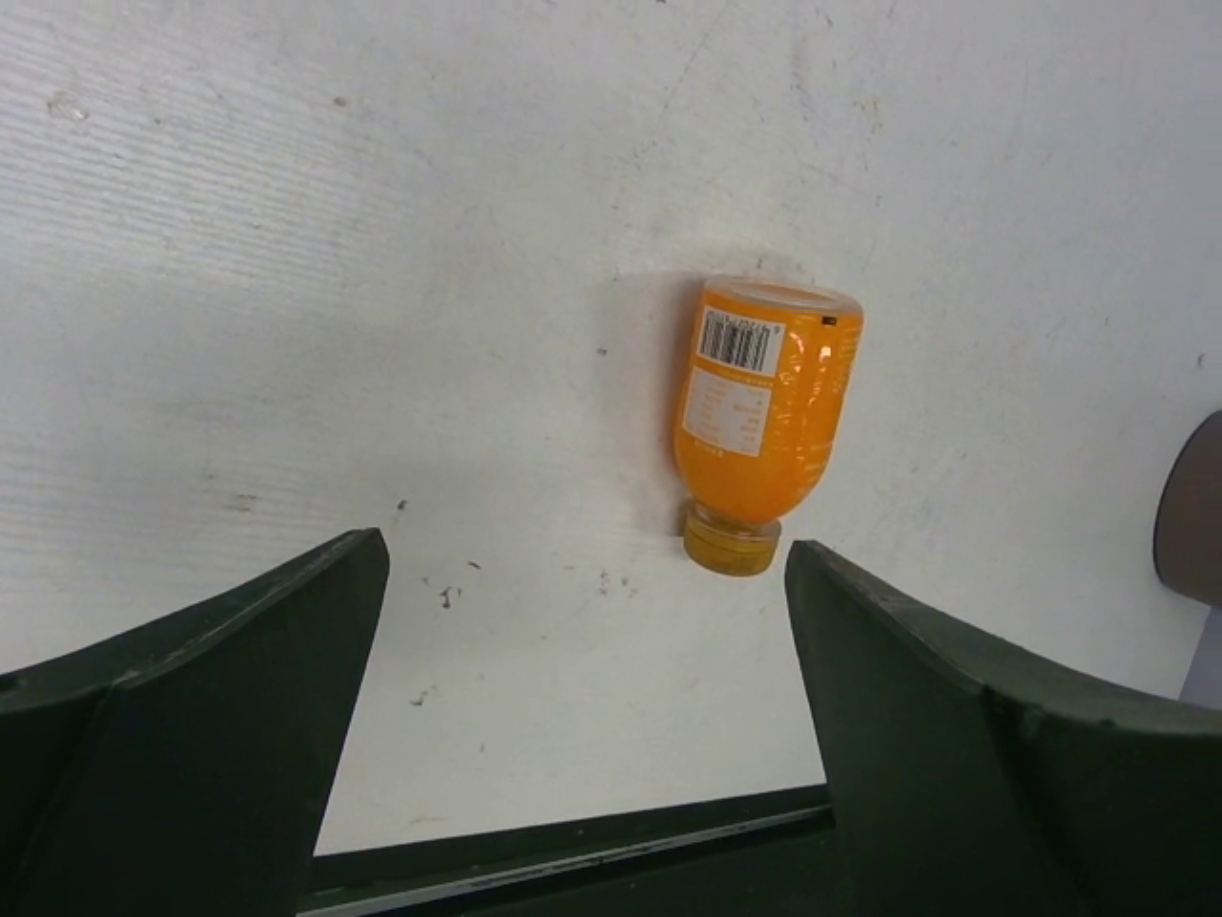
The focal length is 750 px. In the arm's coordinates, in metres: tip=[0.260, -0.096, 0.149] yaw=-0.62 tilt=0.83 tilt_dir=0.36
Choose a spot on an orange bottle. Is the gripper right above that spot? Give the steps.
Orange bottle: pixel (774, 348)
Where the gripper would land: (395, 439)
Gap right in the image ≈ 0.120 m
Gap up in the image ≈ 0.032 m
Image right, in the arm's axes = (cos(yaw), sin(yaw)) = (cos(-0.62), sin(-0.62)) = (0.814, -0.581)
Image up, in the arm's axes = (-sin(yaw), cos(yaw)) = (0.581, 0.814)
Move = gap right · image right + gap up · image up = 0.120 · (0.814, -0.581) + 0.032 · (0.581, 0.814) = (0.116, -0.044) m
Target = tip + move = (0.260, -0.096) + (0.116, -0.044) = (0.376, -0.140) m
Distance to move = √(0.116² + (-0.044)²) = 0.124 m
Lined up (within 0.02 m)? 0.124 ≥ 0.02, so no
